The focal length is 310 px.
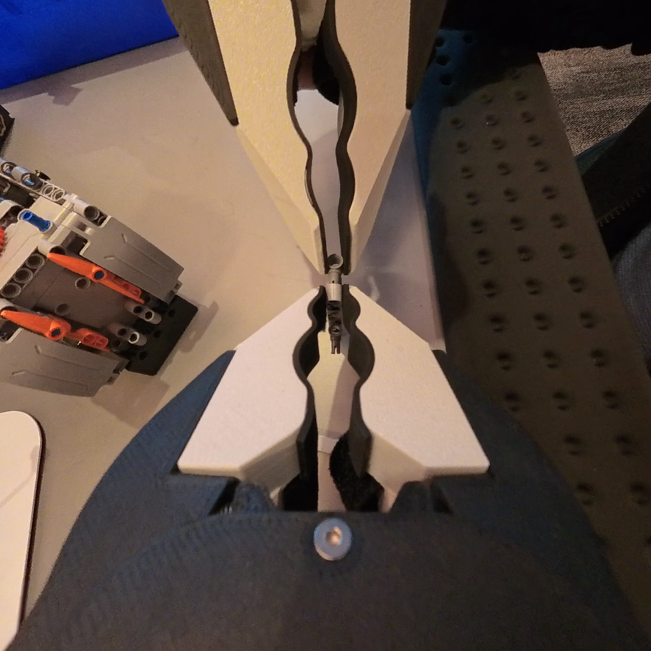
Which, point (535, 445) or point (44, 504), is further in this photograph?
point (44, 504)

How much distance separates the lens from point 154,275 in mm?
184

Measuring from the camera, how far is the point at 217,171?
273 millimetres

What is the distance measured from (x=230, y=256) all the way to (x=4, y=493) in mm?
216

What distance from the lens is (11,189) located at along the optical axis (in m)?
0.175

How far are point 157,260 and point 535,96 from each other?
0.920ft

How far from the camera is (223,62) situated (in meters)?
0.100

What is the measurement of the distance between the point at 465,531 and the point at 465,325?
0.487ft

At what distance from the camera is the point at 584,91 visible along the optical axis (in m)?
1.063

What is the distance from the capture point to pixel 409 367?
0.087 metres

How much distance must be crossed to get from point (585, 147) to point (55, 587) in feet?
4.823

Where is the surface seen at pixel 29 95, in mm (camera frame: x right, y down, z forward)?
(-323, -253, 351)

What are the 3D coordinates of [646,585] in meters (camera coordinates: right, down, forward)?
(0.140, 0.113, 0.131)

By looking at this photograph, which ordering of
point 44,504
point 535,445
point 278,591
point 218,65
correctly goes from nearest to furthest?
point 278,591, point 535,445, point 218,65, point 44,504

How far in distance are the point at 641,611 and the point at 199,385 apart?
8.02 inches

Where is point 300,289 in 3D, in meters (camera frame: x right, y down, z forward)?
(-0.017, -0.026, 0.226)

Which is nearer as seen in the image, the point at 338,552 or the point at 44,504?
the point at 338,552

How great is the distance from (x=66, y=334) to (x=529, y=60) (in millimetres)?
358

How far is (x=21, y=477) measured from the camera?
0.215m

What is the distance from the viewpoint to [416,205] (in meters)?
0.230

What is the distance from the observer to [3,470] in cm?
21.9

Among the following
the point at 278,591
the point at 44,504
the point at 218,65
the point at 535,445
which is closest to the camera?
the point at 278,591

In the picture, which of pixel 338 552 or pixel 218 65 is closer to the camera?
pixel 338 552
